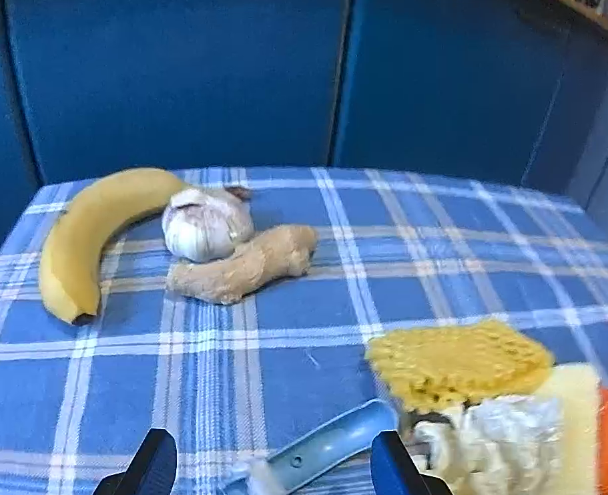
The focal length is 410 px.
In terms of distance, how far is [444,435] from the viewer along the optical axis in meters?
0.140

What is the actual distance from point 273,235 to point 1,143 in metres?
0.360

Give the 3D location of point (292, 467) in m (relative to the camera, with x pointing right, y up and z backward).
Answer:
(-0.004, -0.088, -0.148)

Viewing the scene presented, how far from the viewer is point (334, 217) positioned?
29.3 centimetres

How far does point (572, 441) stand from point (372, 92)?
1.612 feet

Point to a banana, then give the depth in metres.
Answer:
[85,242], 0.221 metres

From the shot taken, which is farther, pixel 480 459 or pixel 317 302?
pixel 317 302

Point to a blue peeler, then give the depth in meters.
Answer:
(313, 462), 0.152 meters

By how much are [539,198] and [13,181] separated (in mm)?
581

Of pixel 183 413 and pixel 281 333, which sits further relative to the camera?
pixel 281 333

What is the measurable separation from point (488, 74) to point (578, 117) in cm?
34.1

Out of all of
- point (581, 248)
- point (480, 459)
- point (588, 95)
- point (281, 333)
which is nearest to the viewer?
point (480, 459)

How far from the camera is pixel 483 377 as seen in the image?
155 millimetres

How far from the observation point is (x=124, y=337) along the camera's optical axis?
0.648 feet

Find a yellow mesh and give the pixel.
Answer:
(460, 361)

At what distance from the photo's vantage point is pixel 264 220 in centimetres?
28.6

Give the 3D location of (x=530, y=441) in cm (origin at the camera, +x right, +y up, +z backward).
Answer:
(7.9, -6.2, -11.4)

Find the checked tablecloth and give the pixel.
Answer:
(126,383)

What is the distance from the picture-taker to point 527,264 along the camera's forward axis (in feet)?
0.927

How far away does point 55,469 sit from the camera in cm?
13.5

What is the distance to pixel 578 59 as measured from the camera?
624mm
